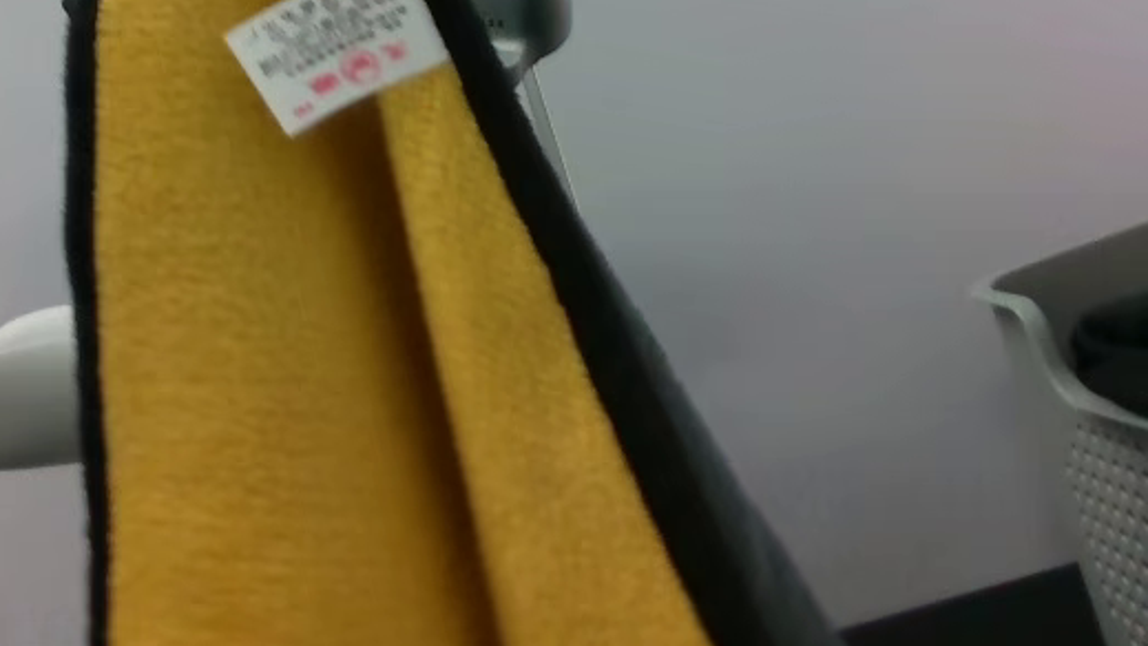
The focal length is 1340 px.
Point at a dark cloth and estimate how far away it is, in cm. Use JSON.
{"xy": [1111, 332], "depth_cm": 50.9}
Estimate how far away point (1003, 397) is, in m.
0.721
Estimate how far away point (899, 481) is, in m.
0.723
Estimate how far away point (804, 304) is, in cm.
72.5
